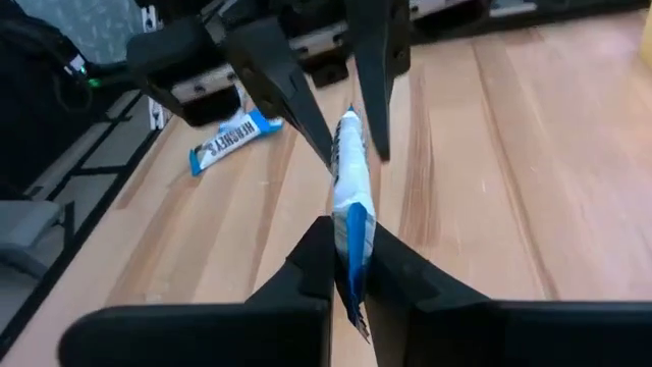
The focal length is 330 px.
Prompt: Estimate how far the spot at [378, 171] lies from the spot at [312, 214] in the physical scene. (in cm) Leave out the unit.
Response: 6.7

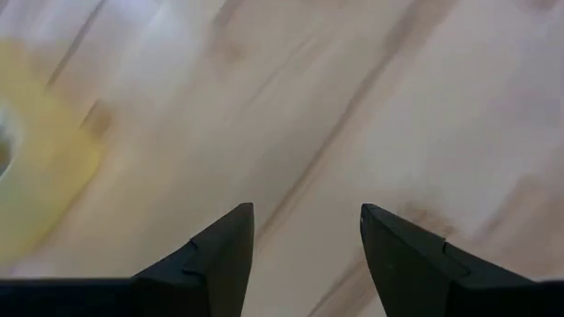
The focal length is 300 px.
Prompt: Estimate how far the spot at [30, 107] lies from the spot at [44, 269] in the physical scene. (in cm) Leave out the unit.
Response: 12.6

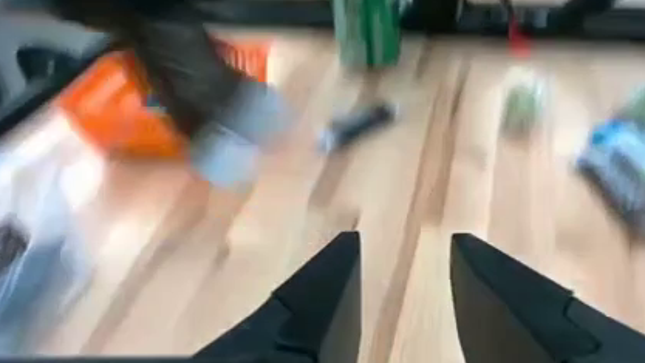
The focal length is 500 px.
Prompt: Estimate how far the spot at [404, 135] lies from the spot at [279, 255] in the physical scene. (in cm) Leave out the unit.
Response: 15.5

